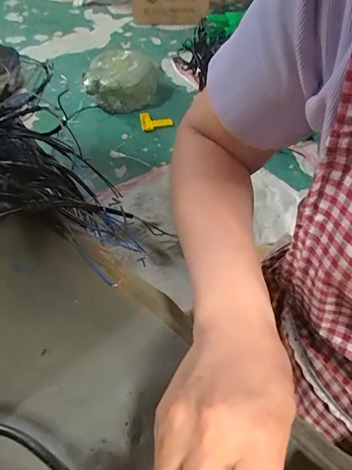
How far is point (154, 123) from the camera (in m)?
1.705
